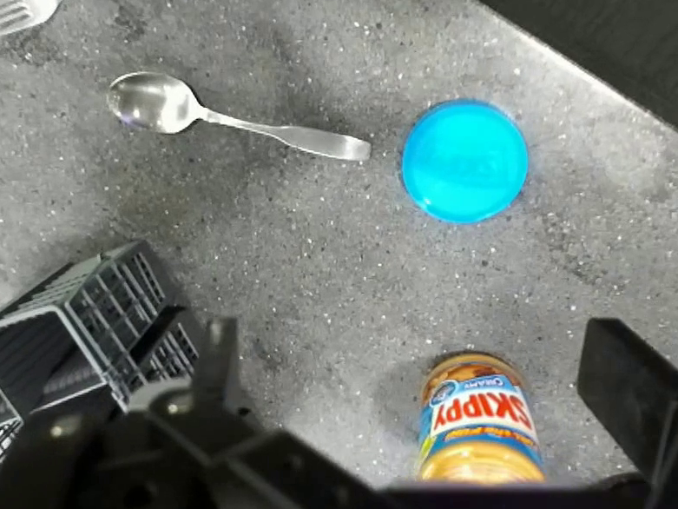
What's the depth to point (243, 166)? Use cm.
42.3
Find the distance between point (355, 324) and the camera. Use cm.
46.0
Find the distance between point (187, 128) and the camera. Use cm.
41.7
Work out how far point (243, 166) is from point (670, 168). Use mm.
260
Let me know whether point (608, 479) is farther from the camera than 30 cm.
Yes
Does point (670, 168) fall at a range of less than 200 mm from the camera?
No
